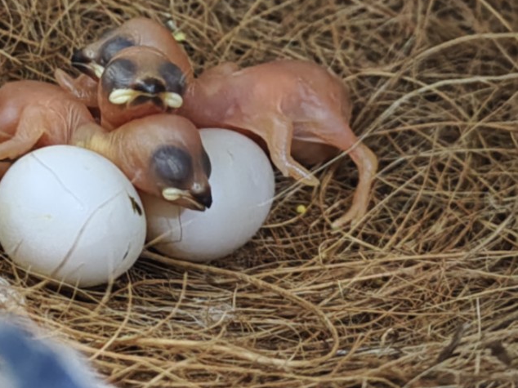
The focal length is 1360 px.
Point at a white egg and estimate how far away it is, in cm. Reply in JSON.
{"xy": [69, 216], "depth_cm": 12.4}
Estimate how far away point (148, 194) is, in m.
0.132
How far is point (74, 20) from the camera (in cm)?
15.7
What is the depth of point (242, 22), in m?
0.161
